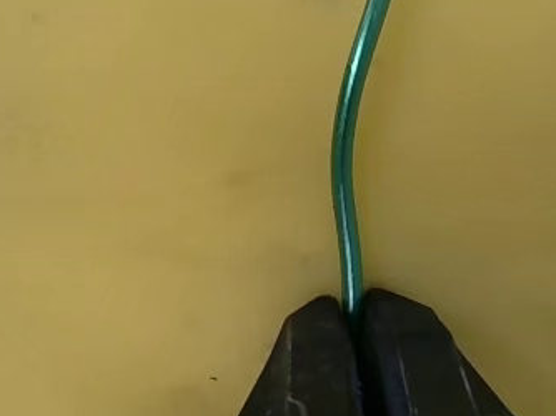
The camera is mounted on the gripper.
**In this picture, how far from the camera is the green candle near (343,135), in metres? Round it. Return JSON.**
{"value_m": 0.10}

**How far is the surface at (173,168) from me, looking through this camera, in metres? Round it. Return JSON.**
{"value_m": 0.10}

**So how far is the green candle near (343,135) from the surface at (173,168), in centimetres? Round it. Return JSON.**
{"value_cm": 3}

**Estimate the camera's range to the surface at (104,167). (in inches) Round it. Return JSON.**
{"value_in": 4}

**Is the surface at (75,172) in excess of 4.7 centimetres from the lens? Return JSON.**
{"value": true}

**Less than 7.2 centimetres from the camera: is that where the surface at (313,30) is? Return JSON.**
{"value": false}

